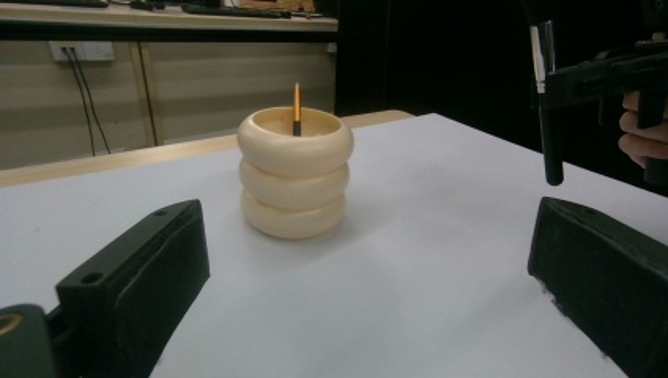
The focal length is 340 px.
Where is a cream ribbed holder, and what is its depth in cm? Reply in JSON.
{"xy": [293, 167], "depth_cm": 27.0}
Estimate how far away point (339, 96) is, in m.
1.52
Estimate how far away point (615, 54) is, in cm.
26.4
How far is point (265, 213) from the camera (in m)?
0.30
